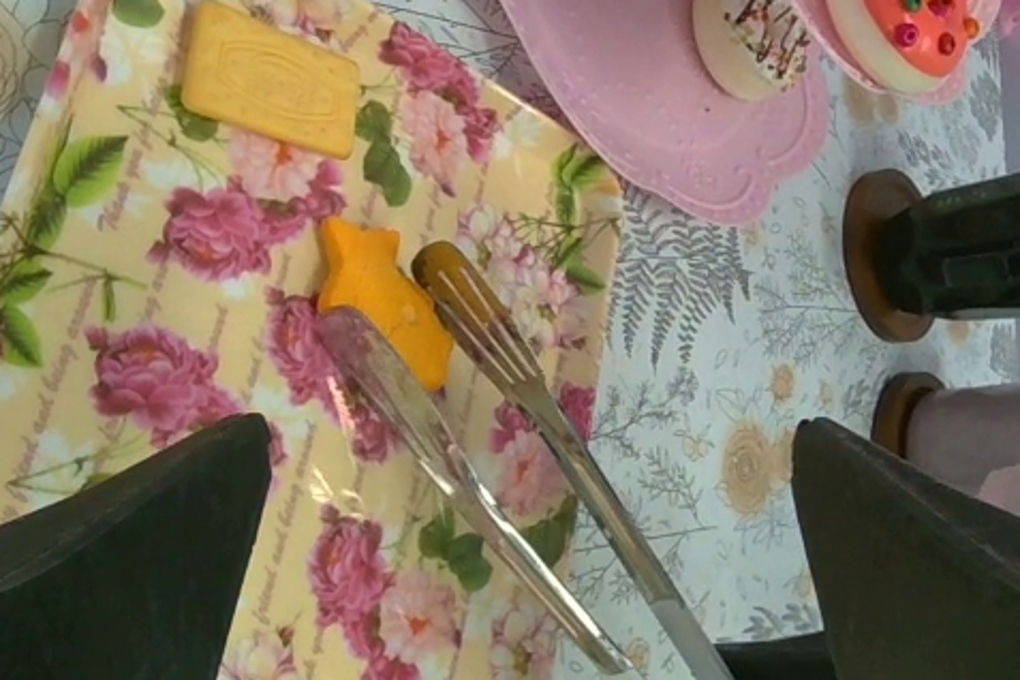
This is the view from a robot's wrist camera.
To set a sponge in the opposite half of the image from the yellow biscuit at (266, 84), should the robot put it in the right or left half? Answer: Right.
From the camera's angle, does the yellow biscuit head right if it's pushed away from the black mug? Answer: No.
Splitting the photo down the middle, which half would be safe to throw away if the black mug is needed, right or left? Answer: Left.
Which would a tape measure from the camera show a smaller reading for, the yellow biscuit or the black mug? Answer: The yellow biscuit.
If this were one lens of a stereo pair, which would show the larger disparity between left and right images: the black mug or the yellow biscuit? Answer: The yellow biscuit.
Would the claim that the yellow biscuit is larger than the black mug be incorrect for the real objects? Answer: Yes.
